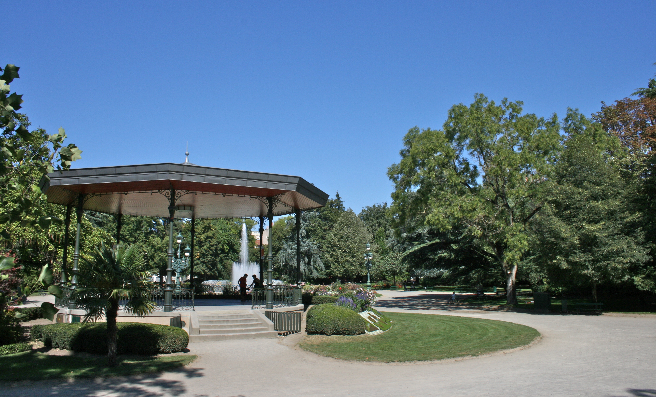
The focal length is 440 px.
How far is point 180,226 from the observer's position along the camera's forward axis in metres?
54.2

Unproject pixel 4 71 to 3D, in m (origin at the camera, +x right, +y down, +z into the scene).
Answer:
(-2.72, -1.07, 3.69)

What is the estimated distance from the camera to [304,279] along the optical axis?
55625mm

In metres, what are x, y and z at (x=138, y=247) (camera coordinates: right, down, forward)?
(-4.62, 1.19, 10.72)

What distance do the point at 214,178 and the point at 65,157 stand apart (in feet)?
38.4

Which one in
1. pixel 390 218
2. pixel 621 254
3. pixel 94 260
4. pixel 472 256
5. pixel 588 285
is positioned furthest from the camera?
pixel 472 256

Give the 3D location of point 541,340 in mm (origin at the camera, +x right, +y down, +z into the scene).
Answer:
(7215, 4804, 14859)

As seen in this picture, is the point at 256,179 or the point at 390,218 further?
the point at 390,218

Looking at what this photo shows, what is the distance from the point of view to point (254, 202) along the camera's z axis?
68.9ft

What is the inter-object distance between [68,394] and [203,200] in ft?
42.6

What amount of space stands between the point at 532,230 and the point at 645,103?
22316 millimetres

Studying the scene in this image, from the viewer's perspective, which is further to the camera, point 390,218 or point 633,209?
point 390,218

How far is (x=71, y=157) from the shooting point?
409 centimetres

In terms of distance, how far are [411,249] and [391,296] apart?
203 inches

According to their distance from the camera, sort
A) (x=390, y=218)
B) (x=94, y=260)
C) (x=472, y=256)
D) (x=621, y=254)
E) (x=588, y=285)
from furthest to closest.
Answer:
(x=472, y=256)
(x=390, y=218)
(x=588, y=285)
(x=621, y=254)
(x=94, y=260)

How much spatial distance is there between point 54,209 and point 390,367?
86.1 ft

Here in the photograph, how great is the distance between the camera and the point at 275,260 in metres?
53.9

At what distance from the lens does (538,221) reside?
24203 millimetres

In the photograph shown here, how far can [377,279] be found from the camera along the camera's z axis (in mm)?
64000

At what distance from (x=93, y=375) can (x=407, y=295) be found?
34.8 meters

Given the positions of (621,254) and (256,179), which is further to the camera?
(621,254)

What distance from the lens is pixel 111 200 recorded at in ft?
65.7

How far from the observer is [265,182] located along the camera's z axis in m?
16.3
